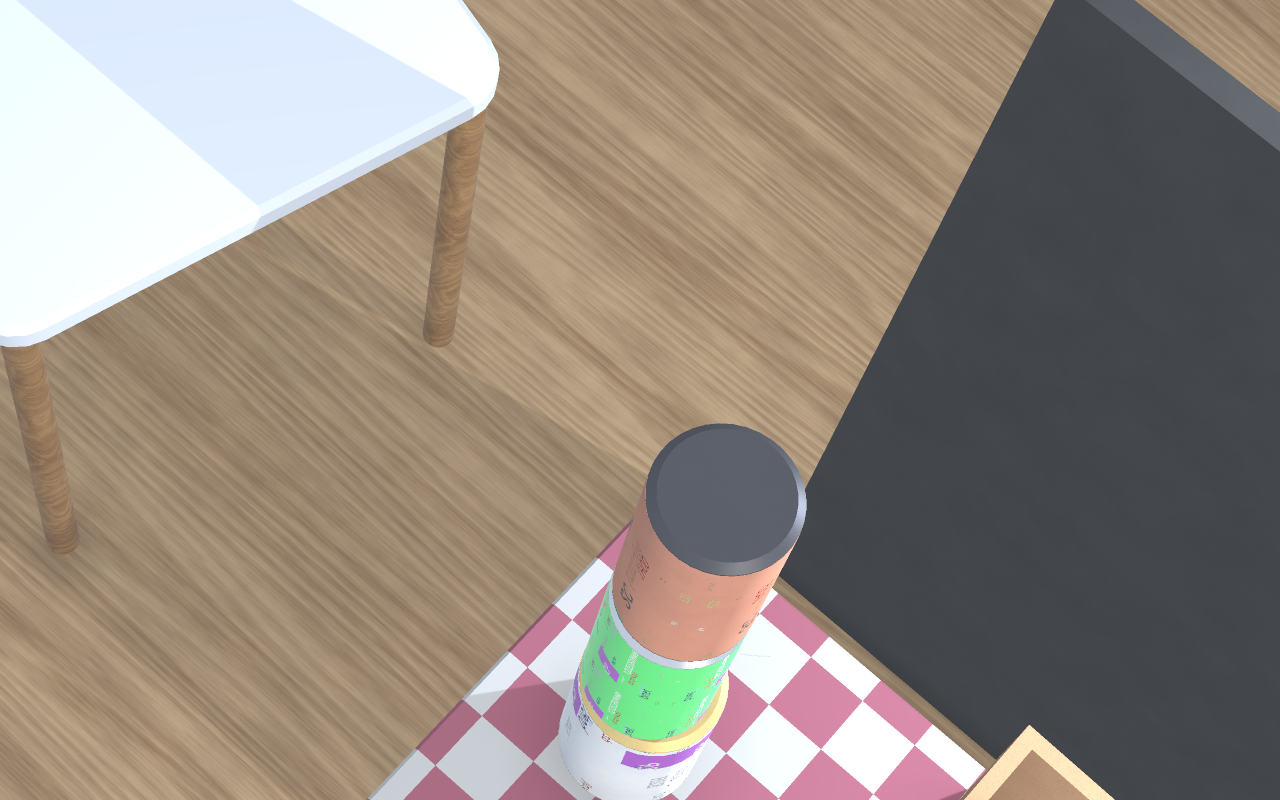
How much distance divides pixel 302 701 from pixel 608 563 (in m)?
0.85

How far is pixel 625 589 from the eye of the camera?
112.0cm

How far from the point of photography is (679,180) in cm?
244.7

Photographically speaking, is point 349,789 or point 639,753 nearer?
point 639,753

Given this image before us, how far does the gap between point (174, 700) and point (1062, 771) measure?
1099mm

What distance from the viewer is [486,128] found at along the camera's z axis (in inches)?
96.15

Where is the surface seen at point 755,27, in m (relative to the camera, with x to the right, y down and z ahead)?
(0.112, -0.361, 2.524)

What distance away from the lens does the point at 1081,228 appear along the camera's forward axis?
1593 mm

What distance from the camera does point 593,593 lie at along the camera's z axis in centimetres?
140.1

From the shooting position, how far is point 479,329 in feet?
7.74

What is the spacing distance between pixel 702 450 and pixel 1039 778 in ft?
1.10

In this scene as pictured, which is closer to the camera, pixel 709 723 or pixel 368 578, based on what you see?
pixel 709 723

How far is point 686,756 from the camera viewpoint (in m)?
1.29

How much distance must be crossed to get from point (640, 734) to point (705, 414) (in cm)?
111.9

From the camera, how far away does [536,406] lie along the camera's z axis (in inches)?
92.00

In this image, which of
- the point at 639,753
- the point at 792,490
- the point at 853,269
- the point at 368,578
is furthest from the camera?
the point at 853,269

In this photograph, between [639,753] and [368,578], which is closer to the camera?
[639,753]

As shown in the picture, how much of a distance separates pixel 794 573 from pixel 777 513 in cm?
123.2

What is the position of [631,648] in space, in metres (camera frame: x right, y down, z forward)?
(-0.004, 0.110, 1.153)

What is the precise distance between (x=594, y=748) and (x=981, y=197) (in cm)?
52.2

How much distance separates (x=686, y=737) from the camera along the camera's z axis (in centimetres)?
126.2

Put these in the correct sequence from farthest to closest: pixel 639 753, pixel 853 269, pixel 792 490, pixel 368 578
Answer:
pixel 853 269
pixel 368 578
pixel 639 753
pixel 792 490

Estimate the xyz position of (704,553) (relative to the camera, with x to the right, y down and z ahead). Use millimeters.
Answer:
(26, 61, 1038)
